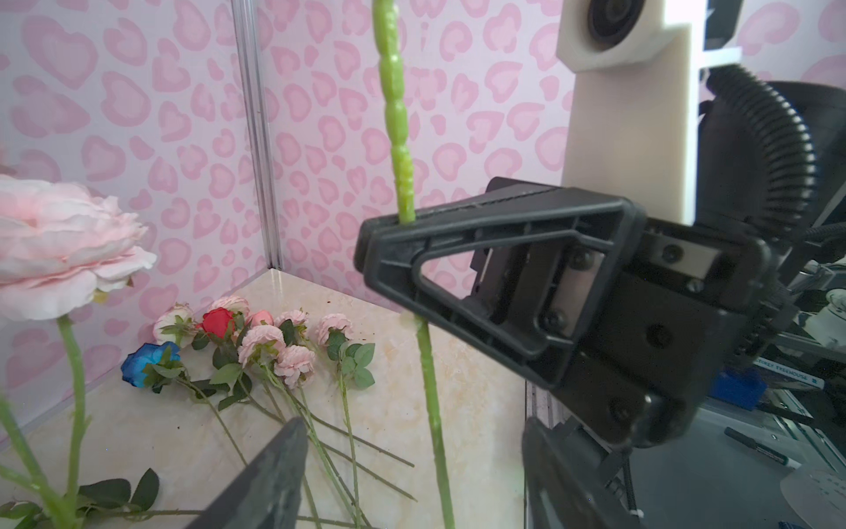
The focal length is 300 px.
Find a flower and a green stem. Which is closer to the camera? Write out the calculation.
Flower: pixel (72, 252), depth ≈ 12.9 cm
Green stem: pixel (186, 382), depth ≈ 48.5 cm
Comparison: 12.9 < 48.5
Answer: flower
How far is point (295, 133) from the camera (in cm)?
69.8
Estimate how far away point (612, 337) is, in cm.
9.8
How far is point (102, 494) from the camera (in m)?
0.372
